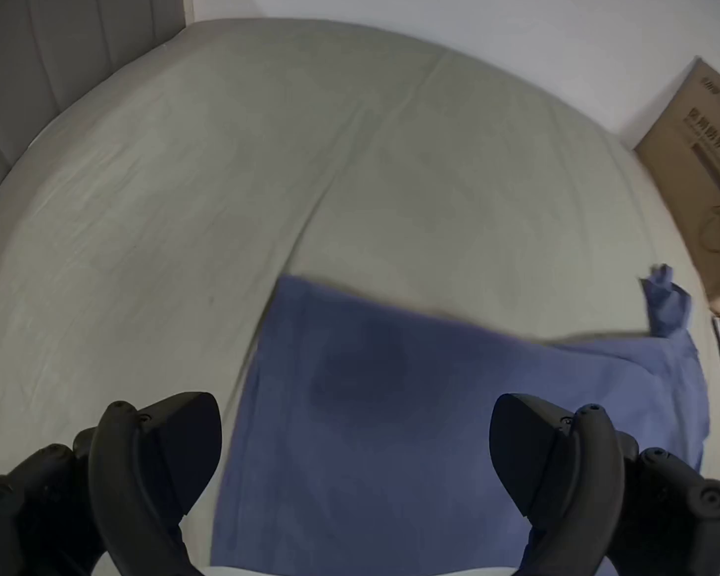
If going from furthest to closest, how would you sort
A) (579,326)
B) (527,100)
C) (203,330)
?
(527,100)
(579,326)
(203,330)

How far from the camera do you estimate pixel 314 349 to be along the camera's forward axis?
0.521 ft

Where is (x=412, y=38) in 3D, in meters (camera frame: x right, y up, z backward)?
(0.130, 0.595, -0.489)

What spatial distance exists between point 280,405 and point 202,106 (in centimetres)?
32.9

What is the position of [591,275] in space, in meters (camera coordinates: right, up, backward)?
(0.243, 0.008, -0.232)

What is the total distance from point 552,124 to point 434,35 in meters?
0.383

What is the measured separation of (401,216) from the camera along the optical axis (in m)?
0.216

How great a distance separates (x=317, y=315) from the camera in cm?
16.7

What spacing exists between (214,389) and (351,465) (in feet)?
0.287

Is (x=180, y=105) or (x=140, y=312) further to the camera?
(x=180, y=105)

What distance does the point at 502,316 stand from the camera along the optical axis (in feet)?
0.631

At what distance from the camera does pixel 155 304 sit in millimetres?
154

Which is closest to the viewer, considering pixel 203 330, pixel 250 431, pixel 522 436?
pixel 522 436

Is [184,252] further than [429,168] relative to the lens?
No

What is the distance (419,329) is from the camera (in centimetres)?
17.7

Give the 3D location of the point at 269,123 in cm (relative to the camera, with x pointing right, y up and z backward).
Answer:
(-9.3, 16.7, -24.6)

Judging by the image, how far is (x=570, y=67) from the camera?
1.494 ft

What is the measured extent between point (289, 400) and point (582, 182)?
0.463m

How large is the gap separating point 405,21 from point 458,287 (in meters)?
0.714

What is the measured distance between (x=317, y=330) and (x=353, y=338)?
2.1cm

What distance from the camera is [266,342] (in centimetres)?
15.6

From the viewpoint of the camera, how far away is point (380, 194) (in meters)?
0.224

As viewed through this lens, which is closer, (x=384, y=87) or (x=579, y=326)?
(x=579, y=326)
